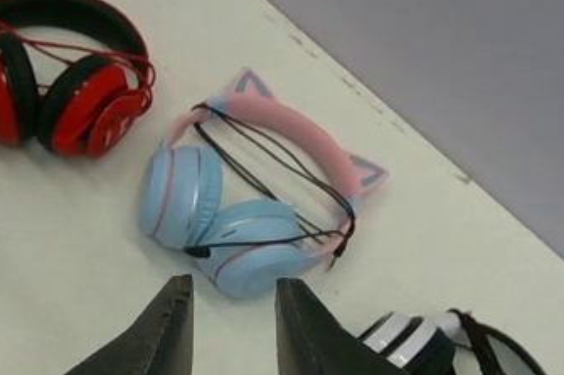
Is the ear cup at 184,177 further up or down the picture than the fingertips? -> up
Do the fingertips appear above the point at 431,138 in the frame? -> no
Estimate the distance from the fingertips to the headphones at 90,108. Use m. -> ~0.385 m
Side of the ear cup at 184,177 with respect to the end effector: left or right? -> left
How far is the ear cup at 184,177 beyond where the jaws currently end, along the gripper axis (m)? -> ~0.251 m
